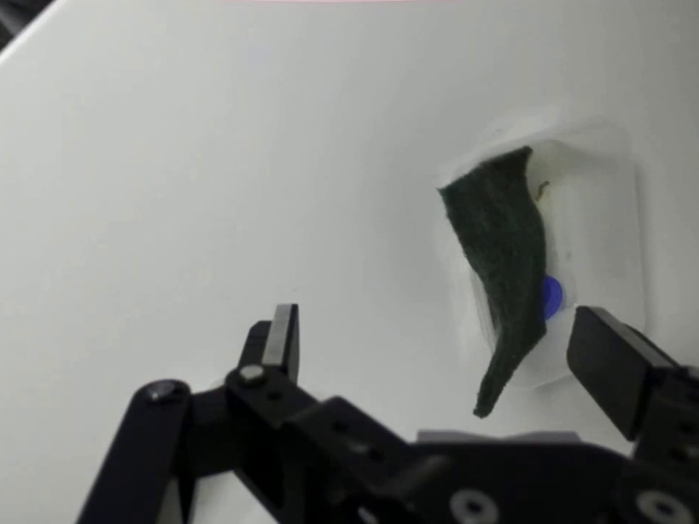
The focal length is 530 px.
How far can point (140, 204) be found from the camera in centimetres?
32.6

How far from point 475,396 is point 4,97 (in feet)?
1.259

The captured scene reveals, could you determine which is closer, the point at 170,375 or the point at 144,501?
the point at 144,501

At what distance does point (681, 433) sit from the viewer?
94mm

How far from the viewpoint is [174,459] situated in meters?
0.091

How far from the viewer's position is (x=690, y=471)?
0.278 ft

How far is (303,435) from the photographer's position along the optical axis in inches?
3.62

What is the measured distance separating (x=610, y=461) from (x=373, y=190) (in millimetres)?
277

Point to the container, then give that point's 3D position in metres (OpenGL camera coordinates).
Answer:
[607,240], at (0.204, 0.017, -0.425)

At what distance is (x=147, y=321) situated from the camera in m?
0.350

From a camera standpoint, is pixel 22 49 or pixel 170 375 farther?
pixel 170 375

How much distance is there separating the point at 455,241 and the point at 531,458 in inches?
11.66

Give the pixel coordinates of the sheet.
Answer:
[504, 225]

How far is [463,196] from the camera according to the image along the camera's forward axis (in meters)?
0.329

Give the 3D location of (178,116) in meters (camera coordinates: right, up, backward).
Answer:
(-0.101, 0.087, -0.316)

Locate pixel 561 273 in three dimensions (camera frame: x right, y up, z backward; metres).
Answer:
(0.166, -0.009, -0.421)

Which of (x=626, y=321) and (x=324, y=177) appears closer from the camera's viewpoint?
(x=324, y=177)

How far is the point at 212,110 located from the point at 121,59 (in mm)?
56

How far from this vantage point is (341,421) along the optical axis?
0.095m
